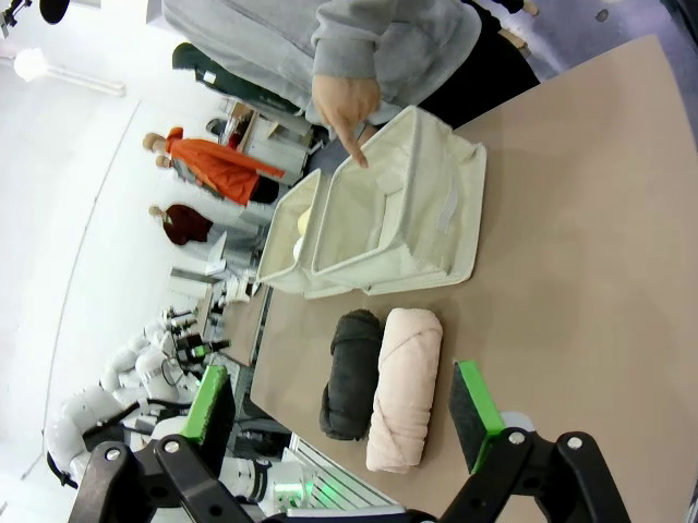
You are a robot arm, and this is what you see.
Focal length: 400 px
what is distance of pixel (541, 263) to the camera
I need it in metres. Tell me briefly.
Pixel (541, 263) sits about 0.412 meters away.
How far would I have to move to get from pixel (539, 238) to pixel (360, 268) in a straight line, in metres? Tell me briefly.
Estimated: 0.255 meters.
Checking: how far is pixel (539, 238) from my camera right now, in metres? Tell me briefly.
0.424 meters or so.
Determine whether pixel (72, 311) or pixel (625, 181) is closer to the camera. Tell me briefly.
Should be pixel (625, 181).
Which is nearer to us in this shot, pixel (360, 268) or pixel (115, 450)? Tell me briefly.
Pixel (115, 450) is nearer.
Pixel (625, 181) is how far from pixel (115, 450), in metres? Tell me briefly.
approx 0.448 meters
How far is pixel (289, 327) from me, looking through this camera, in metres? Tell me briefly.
1.049 meters.
